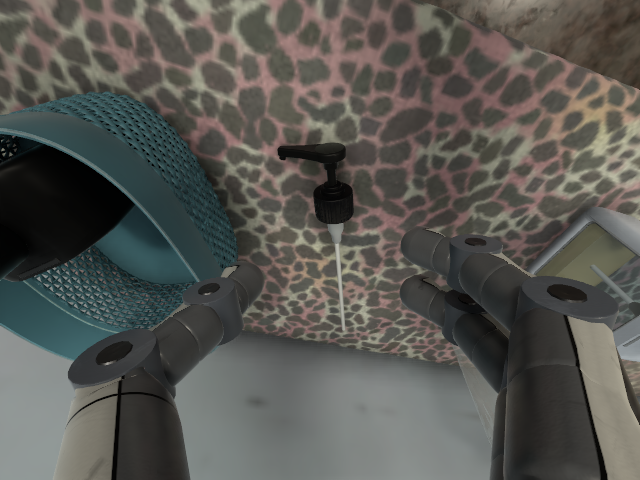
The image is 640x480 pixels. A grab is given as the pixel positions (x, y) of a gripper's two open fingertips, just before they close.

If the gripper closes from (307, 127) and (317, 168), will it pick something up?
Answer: Yes

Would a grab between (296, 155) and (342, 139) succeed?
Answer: No

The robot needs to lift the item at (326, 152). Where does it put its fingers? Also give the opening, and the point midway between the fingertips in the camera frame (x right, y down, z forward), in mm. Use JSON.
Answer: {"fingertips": [[307, 129], [313, 166]], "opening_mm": 30, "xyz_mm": [-7, -72, 227]}

